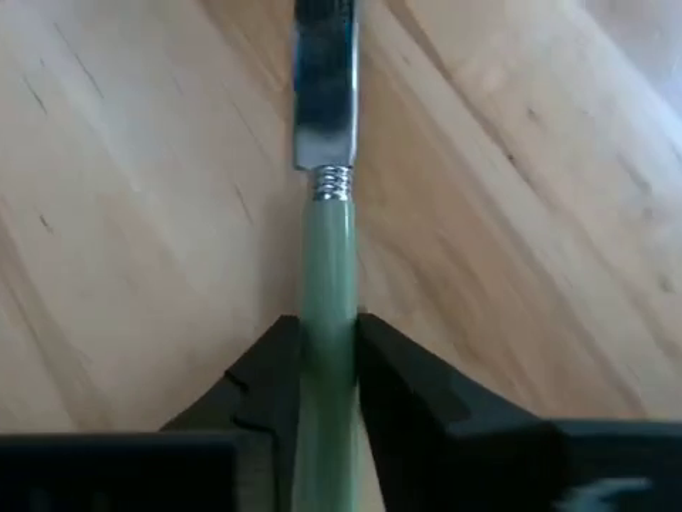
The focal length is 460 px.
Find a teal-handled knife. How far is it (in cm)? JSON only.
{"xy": [326, 73], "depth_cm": 11.6}
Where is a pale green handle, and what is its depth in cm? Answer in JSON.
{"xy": [326, 454], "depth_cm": 9.9}
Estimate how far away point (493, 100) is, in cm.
12.8
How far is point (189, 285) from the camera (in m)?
0.122
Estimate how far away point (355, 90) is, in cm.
11.7
